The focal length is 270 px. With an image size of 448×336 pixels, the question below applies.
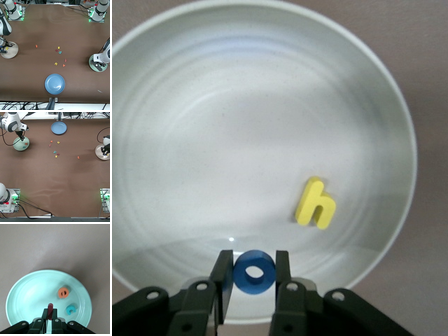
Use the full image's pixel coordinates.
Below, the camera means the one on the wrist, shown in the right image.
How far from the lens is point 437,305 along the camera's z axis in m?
0.24

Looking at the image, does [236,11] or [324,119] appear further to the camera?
[324,119]

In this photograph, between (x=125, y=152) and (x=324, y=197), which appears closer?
(x=125, y=152)

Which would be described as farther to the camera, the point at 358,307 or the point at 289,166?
the point at 289,166

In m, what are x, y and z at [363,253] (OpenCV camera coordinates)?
(0.057, 0.059, 0.187)

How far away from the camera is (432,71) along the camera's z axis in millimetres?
167

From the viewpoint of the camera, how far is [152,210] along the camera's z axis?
0.569 feet

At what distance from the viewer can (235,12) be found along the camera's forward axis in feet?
0.42

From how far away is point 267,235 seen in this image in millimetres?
190

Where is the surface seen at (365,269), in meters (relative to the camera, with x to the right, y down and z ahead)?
(0.058, 0.069, 0.184)

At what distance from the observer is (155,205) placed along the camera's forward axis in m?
0.17

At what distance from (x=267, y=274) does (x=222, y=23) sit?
132 mm

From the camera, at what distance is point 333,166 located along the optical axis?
0.582 ft

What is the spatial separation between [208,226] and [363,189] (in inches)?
4.21

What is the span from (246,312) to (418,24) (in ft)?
0.71

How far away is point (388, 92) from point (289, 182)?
79mm

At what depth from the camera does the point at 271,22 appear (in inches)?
5.24

